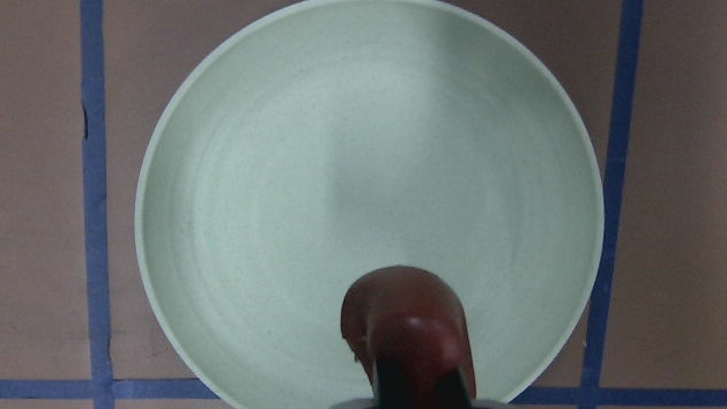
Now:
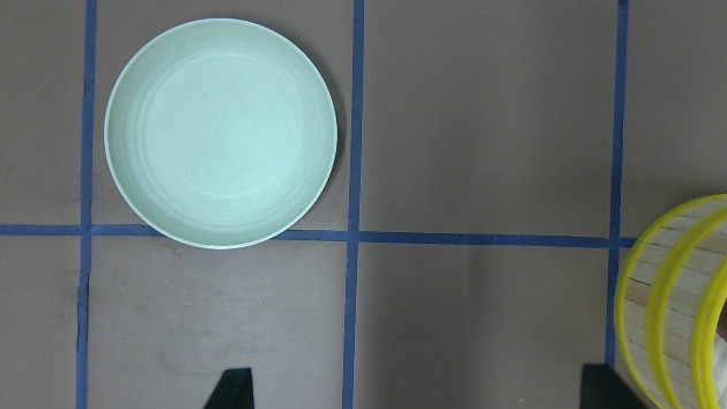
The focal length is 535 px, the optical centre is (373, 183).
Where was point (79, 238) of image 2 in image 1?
[90, 403]
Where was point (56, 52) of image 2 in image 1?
[23, 50]
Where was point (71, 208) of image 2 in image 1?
[72, 350]
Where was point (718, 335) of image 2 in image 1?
out of view
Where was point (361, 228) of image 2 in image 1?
[602, 383]
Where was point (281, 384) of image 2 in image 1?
out of view
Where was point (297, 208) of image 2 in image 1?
[508, 365]
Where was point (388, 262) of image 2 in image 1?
out of view
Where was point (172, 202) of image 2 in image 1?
[268, 347]
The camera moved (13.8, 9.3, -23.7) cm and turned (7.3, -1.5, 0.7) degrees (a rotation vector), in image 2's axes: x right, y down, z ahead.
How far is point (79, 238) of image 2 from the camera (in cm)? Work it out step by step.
In image 1: (90, 403)
Lens distortion: small
Without the rotation = (90, 403) rotated by (-7.3, 1.5, -0.7) degrees = (94, 487)
Disparity in y = 487 − 238 = 249 px
Pixels from centre = 487 − 183 = 304 px
Depth = (focal length × move down − pixels from centre × move ahead) / disparity = (535 × 9.3 − 304 × (-23.7)) / 249 = (4975.5 − (-7204.8)) / 249 = 12180.3 / 249 = 48.9 cm
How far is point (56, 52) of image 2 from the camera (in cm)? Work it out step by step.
In image 1: (23, 50)
Lens distortion: small
Without the rotation = (23, 50) rotated by (-7.3, 1.5, -0.7) degrees = (49, 126)
Disparity in y = 126 − 52 = 74 px
Pixels from centre = 126 − 183 = -57 px
Depth = (focal length × move down − pixels from centre × move ahead) / disparity = (535 × 9.3 − (-57) × (-23.7)) / 74 = (4975.5 − 1350.9) / 74 = 3624.6 / 74 = 49.0 cm
